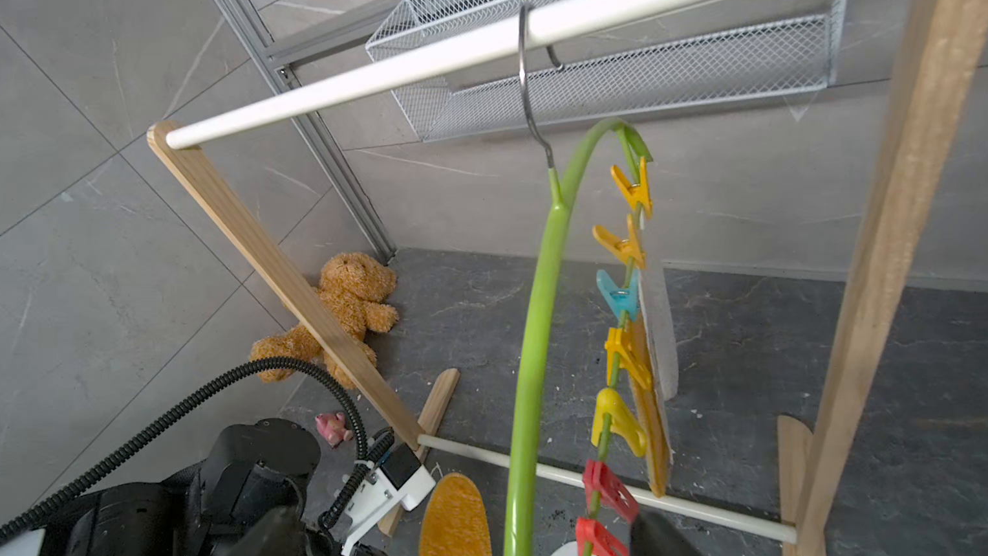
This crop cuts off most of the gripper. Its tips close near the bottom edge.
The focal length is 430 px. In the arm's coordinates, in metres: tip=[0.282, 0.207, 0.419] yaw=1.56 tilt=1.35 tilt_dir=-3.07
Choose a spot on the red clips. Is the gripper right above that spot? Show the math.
Red clips: pixel (607, 488)
Going straight down, the gripper lands: below the image
Error right in the image: about 0.021 m
Error up in the image: about 0.074 m
Image right, in the arm's axes = (cos(yaw), sin(yaw)) = (cos(1.56), sin(1.56)) = (0.011, 1.000)
Image up, in the arm's axes = (-sin(yaw), cos(yaw)) = (-1.000, 0.011)
Move = error right * image right + error up * image up = 0.021 * (0.011, 1.000) + 0.074 * (-1.000, 0.011) = (-0.074, 0.022) m
Target = tip + move = (0.282, 0.207) + (-0.074, 0.022) = (0.208, 0.229) m
Distance to move = sqrt((-0.074)^2 + 0.022^2) = 0.077 m
Lined up (within 0.02 m)? 0.077 >= 0.02, so no
